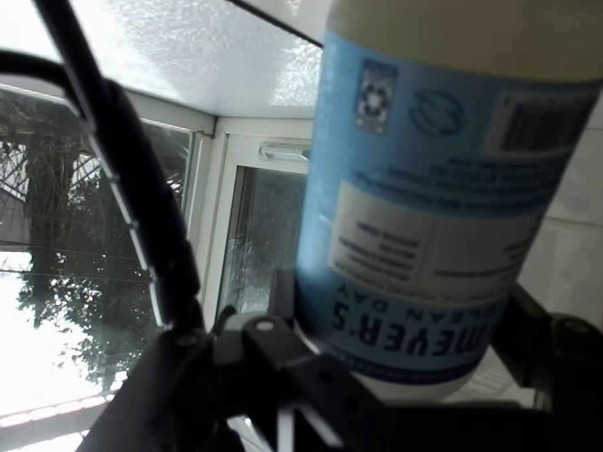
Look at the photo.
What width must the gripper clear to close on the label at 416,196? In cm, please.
5.5 centimetres
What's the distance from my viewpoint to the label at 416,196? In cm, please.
10.0 centimetres
